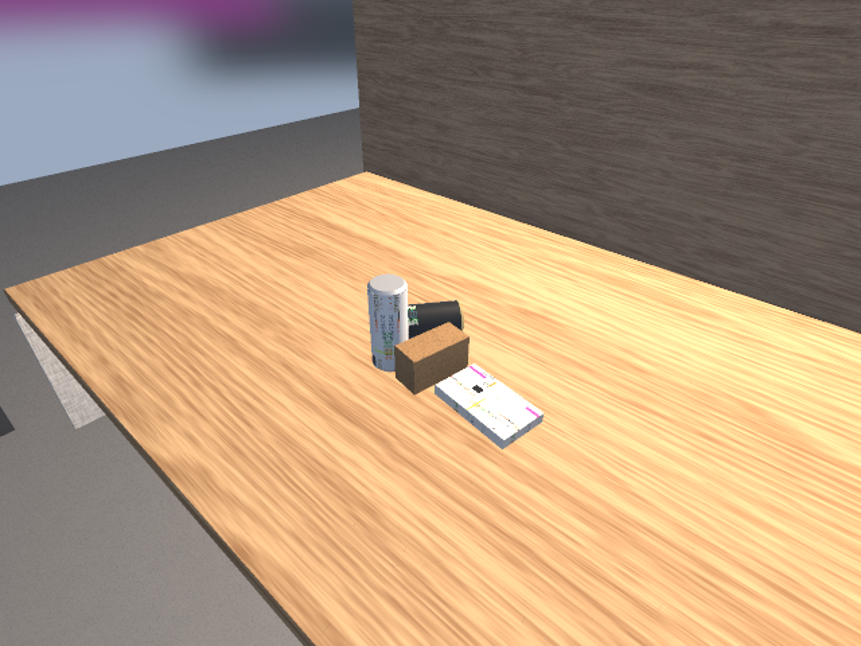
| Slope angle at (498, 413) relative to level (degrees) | 0° |
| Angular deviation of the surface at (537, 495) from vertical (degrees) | 90° |
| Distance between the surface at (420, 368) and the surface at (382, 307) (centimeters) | 9.3 cm |
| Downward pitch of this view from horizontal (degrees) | 35° |
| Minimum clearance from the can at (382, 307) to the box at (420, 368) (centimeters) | 0.7 cm |
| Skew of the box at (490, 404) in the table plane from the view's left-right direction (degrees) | 50° |
